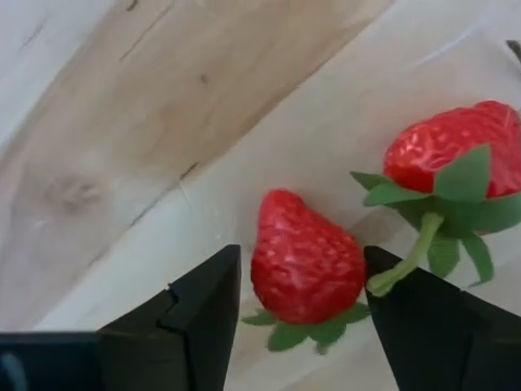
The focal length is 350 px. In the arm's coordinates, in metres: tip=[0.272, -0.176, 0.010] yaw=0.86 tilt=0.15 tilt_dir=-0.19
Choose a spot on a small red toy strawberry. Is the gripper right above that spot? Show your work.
Small red toy strawberry: pixel (303, 264)
Where the gripper would land: (303, 260)
Error right in the image ≈ -0.003 m
Error up in the image ≈ 0.013 m
Image right, in the arm's axes = (cos(yaw), sin(yaw)) = (cos(0.86), sin(0.86)) = (0.652, 0.758)
Image up, in the arm's axes = (-sin(yaw), cos(yaw)) = (-0.758, 0.652)
Move = error right × image right + error up × image up = -0.003 × (0.652, 0.758) + 0.013 × (-0.758, 0.652) = (-0.012, 0.006) m
Goal = tip + move = (0.272, -0.176) + (-0.012, 0.006) = (0.260, -0.170) m
Distance to move = √((-0.012)² + 0.006²) = 0.013 m
Lined up (within 0.02 m)? 0.013 < 0.02, so yes
